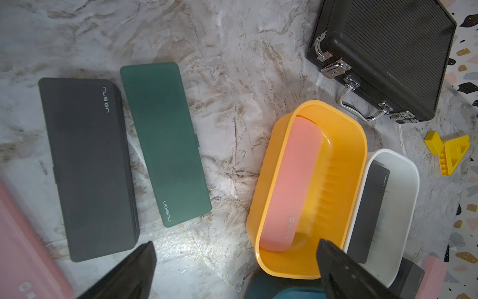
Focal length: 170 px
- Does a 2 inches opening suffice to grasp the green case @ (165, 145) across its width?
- No
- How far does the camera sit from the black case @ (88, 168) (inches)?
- That's 7.5 inches.
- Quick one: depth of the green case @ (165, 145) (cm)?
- Maybe 21.7 centimeters.
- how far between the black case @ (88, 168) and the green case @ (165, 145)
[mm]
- Roughly 85 millimeters.
